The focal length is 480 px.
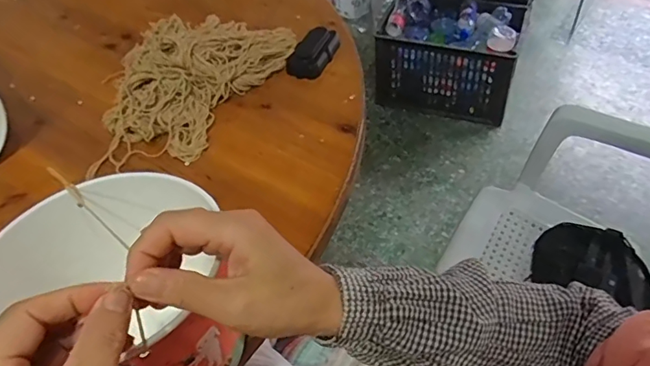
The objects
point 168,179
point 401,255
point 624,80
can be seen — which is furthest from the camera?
point 624,80

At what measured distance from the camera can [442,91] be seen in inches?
67.80

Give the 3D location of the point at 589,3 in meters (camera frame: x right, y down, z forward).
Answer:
(1.239, -0.836, 2.206)

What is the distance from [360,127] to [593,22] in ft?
6.598

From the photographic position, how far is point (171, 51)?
0.655 m

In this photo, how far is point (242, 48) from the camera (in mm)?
702

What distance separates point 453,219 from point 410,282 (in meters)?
1.192

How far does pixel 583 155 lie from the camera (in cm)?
154.6

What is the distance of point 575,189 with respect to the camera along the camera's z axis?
147.0cm

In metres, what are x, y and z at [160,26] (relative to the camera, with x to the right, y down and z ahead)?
(-0.248, -0.238, 0.799)

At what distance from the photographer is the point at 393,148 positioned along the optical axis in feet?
5.572

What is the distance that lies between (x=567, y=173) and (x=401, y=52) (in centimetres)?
69.7

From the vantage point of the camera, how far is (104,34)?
813mm

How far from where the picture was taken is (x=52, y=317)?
0.243 metres

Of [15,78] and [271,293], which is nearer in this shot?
[271,293]

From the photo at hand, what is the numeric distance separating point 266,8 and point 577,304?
2.325 feet

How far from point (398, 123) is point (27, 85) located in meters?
1.223

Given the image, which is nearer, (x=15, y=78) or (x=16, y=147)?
(x=16, y=147)

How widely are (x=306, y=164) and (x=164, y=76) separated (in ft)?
0.725

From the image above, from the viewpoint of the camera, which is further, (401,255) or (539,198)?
(401,255)

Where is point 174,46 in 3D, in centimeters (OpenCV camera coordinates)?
(-18.7, -16.9, 65.4)

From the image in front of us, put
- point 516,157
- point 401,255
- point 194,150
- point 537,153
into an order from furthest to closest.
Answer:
1. point 516,157
2. point 401,255
3. point 537,153
4. point 194,150

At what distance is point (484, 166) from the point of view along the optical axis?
157.6cm
